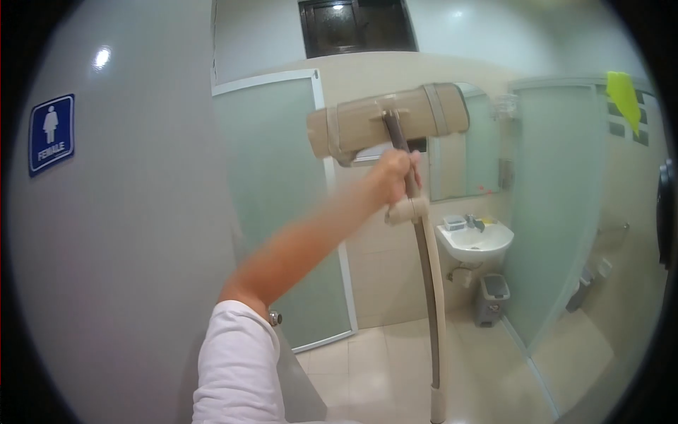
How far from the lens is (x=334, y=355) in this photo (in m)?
1.463

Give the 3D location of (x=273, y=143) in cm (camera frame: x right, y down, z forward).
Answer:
(-32.0, -32.9, 95.0)

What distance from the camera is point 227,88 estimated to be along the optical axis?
744 mm

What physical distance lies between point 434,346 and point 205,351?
0.346m

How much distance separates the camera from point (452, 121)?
0.355m

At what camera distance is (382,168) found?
28.6cm

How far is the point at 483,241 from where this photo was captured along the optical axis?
3.906 feet

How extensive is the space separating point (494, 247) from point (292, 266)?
1380 millimetres

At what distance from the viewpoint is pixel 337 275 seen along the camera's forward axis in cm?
132.6

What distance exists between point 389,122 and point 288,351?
2.762 feet

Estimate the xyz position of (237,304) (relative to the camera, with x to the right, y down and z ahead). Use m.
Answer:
(-0.121, 0.106, 0.216)

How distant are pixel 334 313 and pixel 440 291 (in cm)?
129.7

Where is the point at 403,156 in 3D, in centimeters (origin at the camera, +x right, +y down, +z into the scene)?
(8.7, -8.1, 29.3)

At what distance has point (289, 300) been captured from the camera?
1.228 m

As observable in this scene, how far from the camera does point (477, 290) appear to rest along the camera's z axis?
1441mm

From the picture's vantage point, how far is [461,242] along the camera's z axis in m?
1.192

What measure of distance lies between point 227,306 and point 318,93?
105.1 cm

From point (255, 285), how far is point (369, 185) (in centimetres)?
19.3
